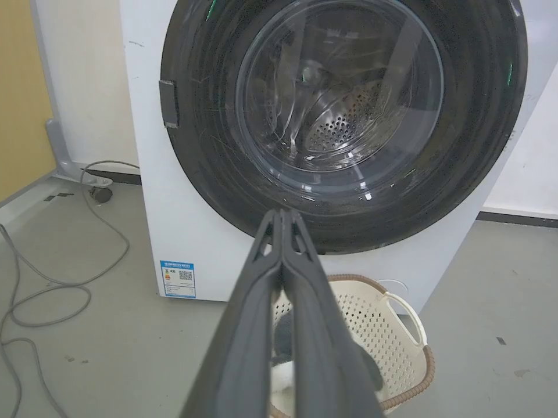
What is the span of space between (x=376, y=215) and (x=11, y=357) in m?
0.741

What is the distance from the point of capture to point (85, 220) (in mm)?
909

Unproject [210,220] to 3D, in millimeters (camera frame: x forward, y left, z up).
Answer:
(535, 127, -21)

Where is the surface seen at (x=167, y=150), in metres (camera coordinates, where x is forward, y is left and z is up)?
(0.458, 0.178, 0.094)

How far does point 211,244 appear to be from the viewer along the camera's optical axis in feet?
1.859

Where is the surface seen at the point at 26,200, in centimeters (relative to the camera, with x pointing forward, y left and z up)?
(91.4, 81.3, 2.9)

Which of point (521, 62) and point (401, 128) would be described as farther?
point (401, 128)

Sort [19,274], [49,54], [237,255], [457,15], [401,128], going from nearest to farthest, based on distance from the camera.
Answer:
[457,15] < [401,128] < [237,255] < [19,274] < [49,54]

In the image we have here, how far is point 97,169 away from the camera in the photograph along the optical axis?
1.077 metres

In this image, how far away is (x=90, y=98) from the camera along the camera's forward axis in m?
0.940

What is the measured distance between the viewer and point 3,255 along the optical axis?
75.7 cm

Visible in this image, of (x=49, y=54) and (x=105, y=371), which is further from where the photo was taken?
(x=49, y=54)

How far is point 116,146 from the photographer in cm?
103.1

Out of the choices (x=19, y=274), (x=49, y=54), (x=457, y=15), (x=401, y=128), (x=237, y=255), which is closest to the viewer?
(x=457, y=15)

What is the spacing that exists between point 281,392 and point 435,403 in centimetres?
31.7

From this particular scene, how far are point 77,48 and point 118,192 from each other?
1.580ft

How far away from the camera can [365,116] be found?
47.2cm

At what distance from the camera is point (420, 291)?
2.075ft

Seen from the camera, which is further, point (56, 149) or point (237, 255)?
point (56, 149)

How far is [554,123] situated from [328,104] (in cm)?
102.0

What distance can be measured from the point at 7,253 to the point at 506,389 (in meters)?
1.260

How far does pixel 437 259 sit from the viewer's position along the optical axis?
1.900 ft

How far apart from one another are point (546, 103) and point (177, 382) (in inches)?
52.76
